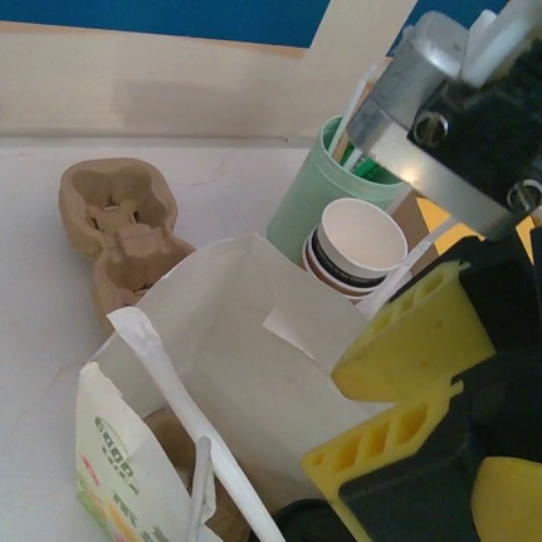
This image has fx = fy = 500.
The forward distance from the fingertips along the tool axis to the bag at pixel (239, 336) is 202 millimeters.
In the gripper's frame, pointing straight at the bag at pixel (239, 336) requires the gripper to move down.
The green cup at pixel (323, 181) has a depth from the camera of 496 millimeters.
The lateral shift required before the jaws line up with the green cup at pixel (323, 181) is 102 millimeters to the right.
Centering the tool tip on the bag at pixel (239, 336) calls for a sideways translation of 11 millimeters to the right.
